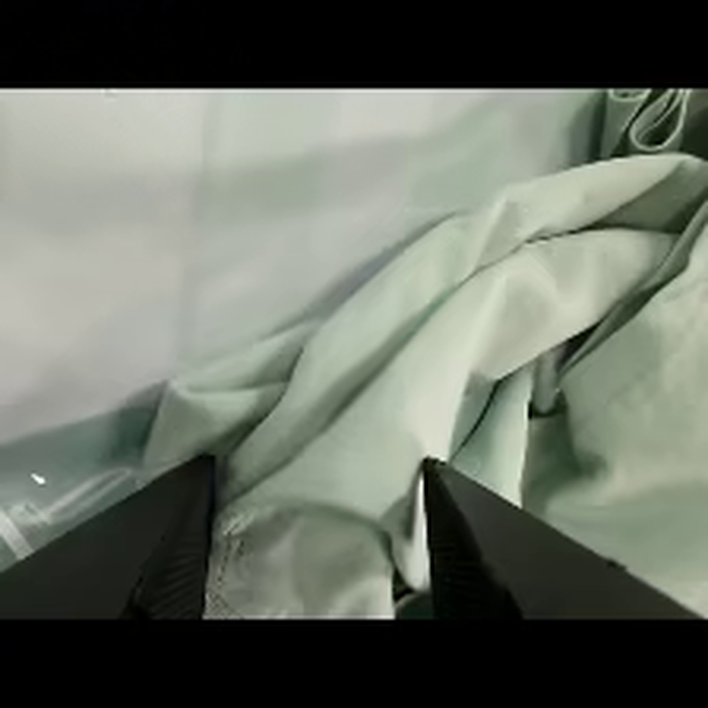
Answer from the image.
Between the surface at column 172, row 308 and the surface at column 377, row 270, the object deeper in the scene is the surface at column 377, row 270.
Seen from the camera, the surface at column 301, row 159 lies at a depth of 18 centimeters.
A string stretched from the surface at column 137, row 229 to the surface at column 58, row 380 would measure 3 centimeters.
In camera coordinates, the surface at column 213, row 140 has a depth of 16 centimeters.
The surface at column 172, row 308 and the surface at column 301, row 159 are 5 centimeters apart.
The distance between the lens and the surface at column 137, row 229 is 15 centimeters.
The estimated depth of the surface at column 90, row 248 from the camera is 15 centimeters.
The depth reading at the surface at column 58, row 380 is 15 centimeters.
